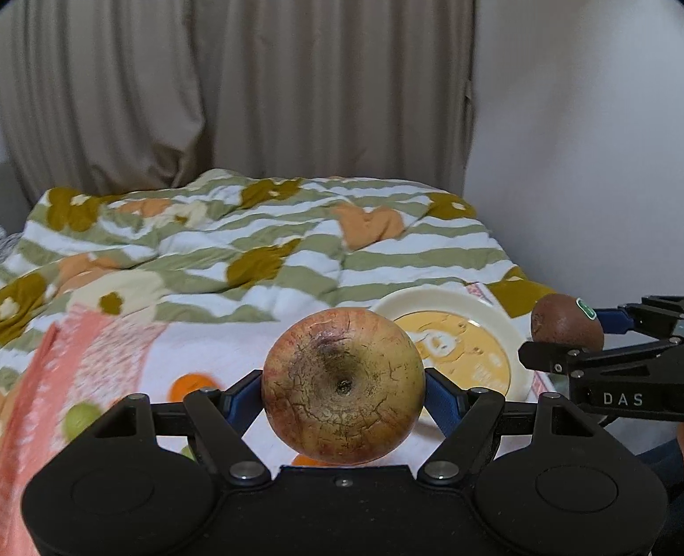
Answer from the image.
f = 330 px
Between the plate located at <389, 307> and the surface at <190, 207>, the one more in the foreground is the plate located at <389, 307>.
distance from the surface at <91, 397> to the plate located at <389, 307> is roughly 386 mm
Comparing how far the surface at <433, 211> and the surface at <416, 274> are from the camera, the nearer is the surface at <416, 274>.
